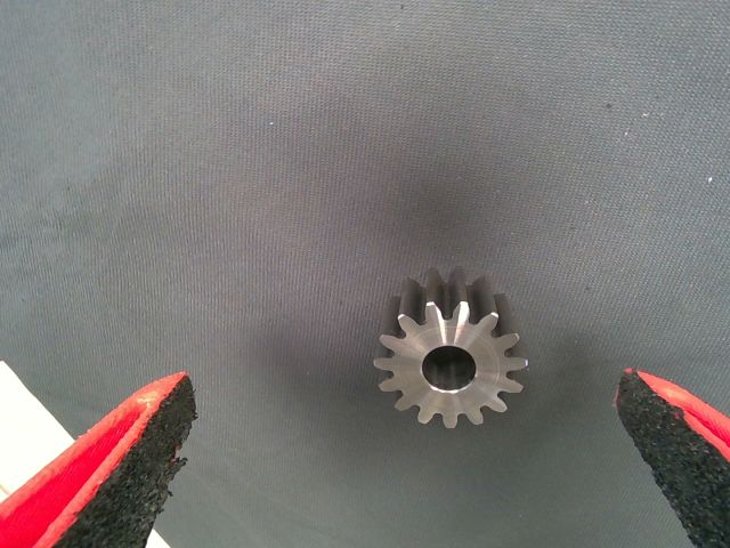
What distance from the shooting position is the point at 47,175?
14.4cm

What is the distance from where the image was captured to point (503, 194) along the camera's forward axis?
12.8 centimetres

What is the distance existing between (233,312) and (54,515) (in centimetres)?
10.0

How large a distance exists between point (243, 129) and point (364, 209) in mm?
43

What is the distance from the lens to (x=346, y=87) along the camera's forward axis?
0.122 m

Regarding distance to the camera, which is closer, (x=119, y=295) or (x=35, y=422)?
(x=119, y=295)

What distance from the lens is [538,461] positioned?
16.5cm

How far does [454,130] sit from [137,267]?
11.6 cm

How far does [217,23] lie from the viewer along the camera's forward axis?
0.119m

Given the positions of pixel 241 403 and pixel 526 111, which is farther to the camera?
pixel 241 403

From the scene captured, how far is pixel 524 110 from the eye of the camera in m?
0.118

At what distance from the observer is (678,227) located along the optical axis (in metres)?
0.125

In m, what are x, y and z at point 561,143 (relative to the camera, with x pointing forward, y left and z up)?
(0.120, -0.053, 0.038)

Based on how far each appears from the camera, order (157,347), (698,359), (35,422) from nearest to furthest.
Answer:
(698,359), (157,347), (35,422)

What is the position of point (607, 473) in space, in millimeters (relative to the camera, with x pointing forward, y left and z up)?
(164, -90, -72)

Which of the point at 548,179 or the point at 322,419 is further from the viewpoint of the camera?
the point at 322,419

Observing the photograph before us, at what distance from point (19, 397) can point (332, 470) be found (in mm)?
138

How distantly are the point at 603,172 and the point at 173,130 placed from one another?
0.126m

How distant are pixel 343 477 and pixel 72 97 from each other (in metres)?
0.167

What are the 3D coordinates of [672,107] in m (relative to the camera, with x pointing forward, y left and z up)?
(0.111, -0.078, 0.045)

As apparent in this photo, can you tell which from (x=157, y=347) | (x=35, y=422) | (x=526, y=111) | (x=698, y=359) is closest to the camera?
(x=526, y=111)

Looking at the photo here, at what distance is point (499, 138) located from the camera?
122 mm

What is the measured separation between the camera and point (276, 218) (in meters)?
0.141
